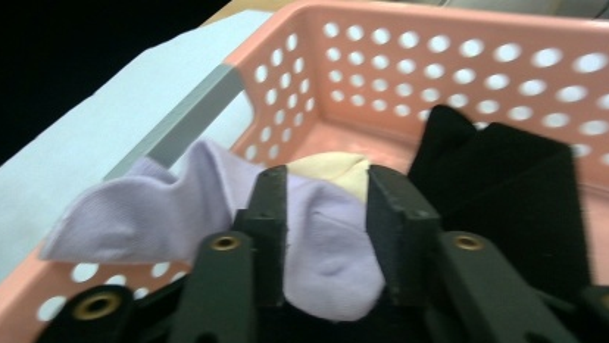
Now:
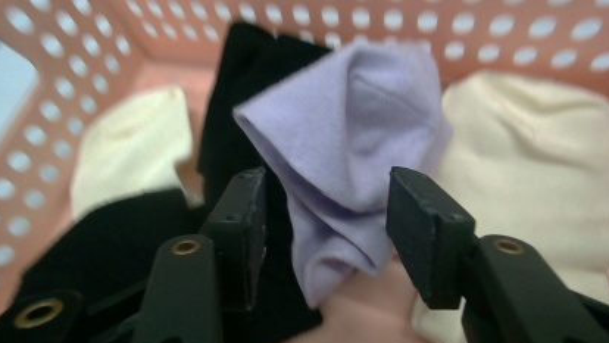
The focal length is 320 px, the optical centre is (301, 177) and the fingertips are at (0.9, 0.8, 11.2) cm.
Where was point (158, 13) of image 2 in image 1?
[356, 85]
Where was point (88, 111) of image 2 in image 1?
[272, 157]
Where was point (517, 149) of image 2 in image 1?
out of view
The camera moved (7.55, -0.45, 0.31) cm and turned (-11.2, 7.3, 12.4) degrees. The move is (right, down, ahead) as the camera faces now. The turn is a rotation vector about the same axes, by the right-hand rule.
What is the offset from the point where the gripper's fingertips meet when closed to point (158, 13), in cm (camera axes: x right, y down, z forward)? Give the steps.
Match in image 1: (356, 85)
Lens distortion: small
With the camera's turn undone = (356, 85) rotated by (11.2, -7.3, -12.4) degrees = (288, 8)
Shift in x = 288 − 158 = 130 px
Pixels from centre = 288 − 301 = -13 px
Depth = (focal length × move right − pixels from centre × move ahead) ÷ shift = (320 × 7.55 − (-13) × 0.31) ÷ 130 = (2416 − (-4.03)) ÷ 130 = 2420.03 ÷ 130 = 18.6 cm
Right of the camera = (x − centre x) × depth ÷ focal length = (158 − 301) × 18.6 ÷ 320 = -8.3 cm
Down from the camera = (y − centre y) × depth ÷ focal length = (13 − 177) × 18.6 ÷ 320 = -9.5 cm
From the fingertips = (right, down, depth) − fingertips = (-8.3, -9.5, 18.6) − (0.9, 0.8, 11.2) = (-9.2, -10.3, 7.4) cm
Would the fingertips close on that exact spot? no
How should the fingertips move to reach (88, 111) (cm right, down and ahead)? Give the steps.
Match in image 1: (272, 157)
Lens distortion: small
With the camera's turn undone = (272, 157) rotated by (11.2, -7.3, -12.4) degrees = (218, 104)
Shift in x = 218 − 88 = 130 px
Pixels from centre = 218 − 301 = -83 px
Depth = (focal length × move right − pixels from centre × move ahead) ÷ shift = (320 × 7.55 − (-83) × 0.31) ÷ 130 = (2416 − (-25.73)) ÷ 130 = 2441.73 ÷ 130 = 18.8 cm
Right of the camera = (x − centre x) × depth ÷ focal length = (88 − 301) × 18.8 ÷ 320 = -12.5 cm
Down from the camera = (y − centre y) × depth ÷ focal length = (111 − 177) × 18.8 ÷ 320 = -3.9 cm
From the fingertips = (right, down, depth) − fingertips = (-12.5, -3.9, 18.8) − (0.9, 0.8, 11.2) = (-13.4, -4.7, 7.6) cm
Would the fingertips close on that exact spot? no
